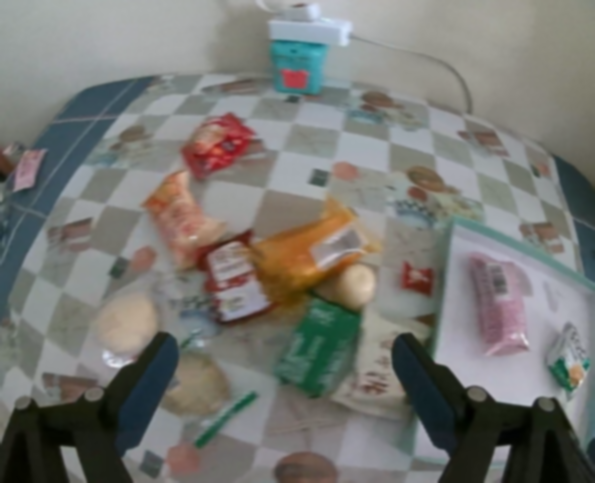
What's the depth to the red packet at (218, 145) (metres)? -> 0.310
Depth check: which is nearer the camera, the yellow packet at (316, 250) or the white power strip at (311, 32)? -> yellow packet
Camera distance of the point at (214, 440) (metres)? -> 0.181
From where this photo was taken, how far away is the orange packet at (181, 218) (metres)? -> 0.241
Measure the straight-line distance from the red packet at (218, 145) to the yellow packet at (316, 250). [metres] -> 0.185
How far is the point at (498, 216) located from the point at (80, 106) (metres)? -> 0.812
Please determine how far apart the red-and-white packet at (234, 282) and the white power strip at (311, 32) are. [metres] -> 0.344
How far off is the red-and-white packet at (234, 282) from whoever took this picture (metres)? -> 0.226
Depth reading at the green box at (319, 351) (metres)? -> 0.200
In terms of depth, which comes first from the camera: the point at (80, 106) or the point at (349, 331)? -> point at (349, 331)
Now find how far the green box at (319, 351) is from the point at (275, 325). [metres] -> 0.050
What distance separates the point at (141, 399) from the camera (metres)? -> 0.069
